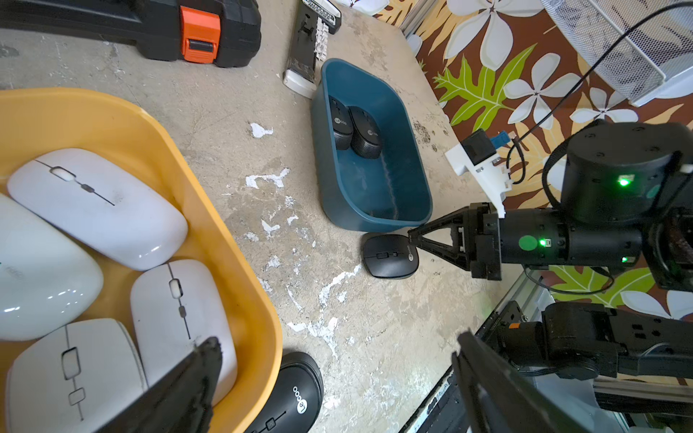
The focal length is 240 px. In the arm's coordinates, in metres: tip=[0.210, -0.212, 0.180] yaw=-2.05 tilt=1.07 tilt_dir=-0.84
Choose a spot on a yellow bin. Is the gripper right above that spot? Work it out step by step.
Yellow bin: at (131, 123)
Spot straight below the gripper: (255, 351)
Gap right in the image ~ -0.126 m
Gap up in the image ~ 0.147 m
Image right, in the arm's axes = (cos(yaw), sin(yaw)) = (cos(-2.05), sin(-2.05)) = (-0.461, -0.887)
Image up, in the arm's axes = (-sin(yaw), cos(yaw)) = (0.887, -0.461)
Move = gap right * image right + gap up * image up = -0.126 * (-0.461, -0.887) + 0.147 * (0.887, -0.461) = (0.188, 0.044) m
Target = tip + move = (0.210, -0.212) + (0.188, 0.044) = (0.398, -0.168) m
Length of the move = sqrt(0.188**2 + 0.044**2) = 0.193 m
Lined up (within 0.02 m)? 0.193 >= 0.02, so no
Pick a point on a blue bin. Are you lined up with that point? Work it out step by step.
Blue bin: at (374, 195)
Spot straight below the gripper: (255, 351)
Gap right in the image ~ 0.164 m
Gap up in the image ~ 0.208 m
Image right, in the arm's axes = (cos(yaw), sin(yaw)) = (cos(-2.05), sin(-2.05)) = (-0.461, -0.887)
Image up, in the arm's axes = (-sin(yaw), cos(yaw)) = (0.887, -0.461)
Move = gap right * image right + gap up * image up = 0.164 * (-0.461, -0.887) + 0.208 * (0.887, -0.461) = (0.109, -0.241) m
Target = tip + move = (0.210, -0.212) + (0.109, -0.241) = (0.319, -0.453) m
Length of the move = sqrt(0.109**2 + (-0.241)**2) = 0.265 m
Lined up (within 0.02 m)? 0.265 >= 0.02, so no
